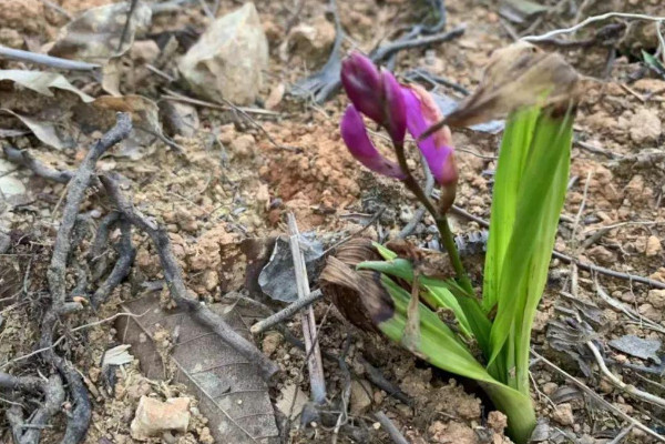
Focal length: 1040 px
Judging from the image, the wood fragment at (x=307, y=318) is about 7.7 centimeters long.
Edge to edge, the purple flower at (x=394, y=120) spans 3.2 centimeters.
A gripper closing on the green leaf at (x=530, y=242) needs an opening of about 2.2 centimeters.
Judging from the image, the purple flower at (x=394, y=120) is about 5.5 centimeters long.
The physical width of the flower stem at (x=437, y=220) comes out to 0.4 centimeters.
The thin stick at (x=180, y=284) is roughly 0.7 centimeters across.
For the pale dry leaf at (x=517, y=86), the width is 2.0 centimeters.
